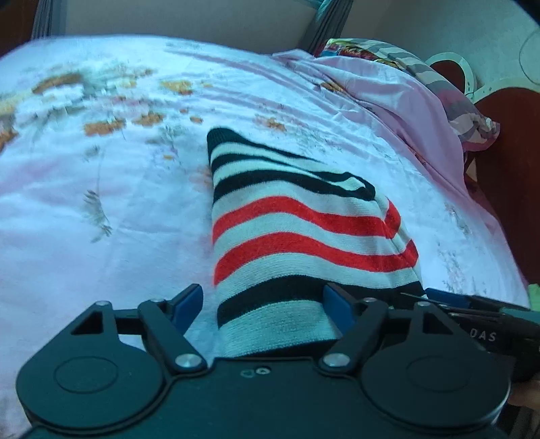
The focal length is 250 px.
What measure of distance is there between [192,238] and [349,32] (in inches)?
75.42

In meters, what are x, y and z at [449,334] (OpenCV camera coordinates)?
(0.066, 0.038, 0.066)

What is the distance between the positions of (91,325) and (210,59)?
71.8 cm

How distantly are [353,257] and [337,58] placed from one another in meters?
0.810

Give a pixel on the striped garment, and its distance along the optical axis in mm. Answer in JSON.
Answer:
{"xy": [297, 236], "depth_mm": 180}

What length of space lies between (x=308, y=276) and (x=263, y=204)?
0.070m

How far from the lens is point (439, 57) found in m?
0.845

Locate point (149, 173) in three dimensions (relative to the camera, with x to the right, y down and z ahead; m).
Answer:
(-0.118, -0.057, 0.238)

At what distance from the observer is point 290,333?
0.415ft

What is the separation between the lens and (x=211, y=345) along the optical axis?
154 mm

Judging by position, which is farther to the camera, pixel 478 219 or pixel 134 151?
pixel 478 219

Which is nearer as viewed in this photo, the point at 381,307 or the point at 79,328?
the point at 79,328

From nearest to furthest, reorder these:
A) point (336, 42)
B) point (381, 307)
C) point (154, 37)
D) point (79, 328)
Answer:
point (79, 328) → point (381, 307) → point (154, 37) → point (336, 42)

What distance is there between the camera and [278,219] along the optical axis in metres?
0.188

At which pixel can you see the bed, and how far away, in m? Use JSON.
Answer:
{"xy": [101, 209], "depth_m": 0.191}

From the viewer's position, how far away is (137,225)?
19.5 centimetres

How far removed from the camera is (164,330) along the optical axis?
2.93 inches

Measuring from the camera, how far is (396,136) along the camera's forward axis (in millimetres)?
587

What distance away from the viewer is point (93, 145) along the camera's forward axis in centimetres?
23.1
